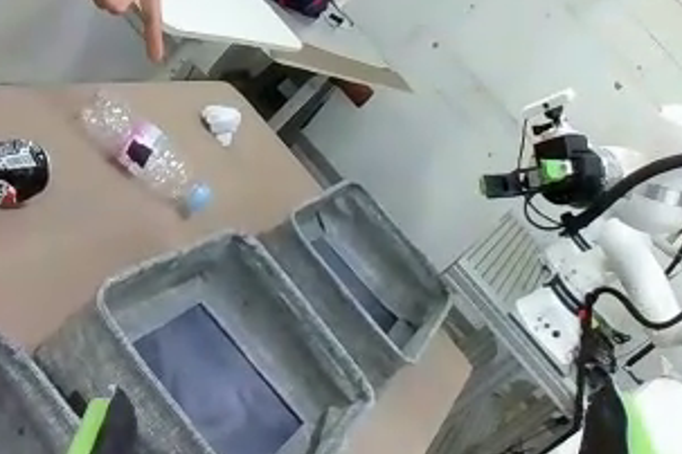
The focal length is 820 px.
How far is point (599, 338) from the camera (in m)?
2.327
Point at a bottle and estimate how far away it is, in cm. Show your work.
Pixel: (124, 138)
Edges: (87, 108), (210, 199)
Span in the image = √((210 − 87)² + (199 − 108)²) = 153 px
Real span ≈ 17.7 cm
Depth = focal length × real span / span in the image = 820 × 17.7 / 153 = 94.9 cm
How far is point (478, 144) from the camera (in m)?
3.791
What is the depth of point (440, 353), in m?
1.162
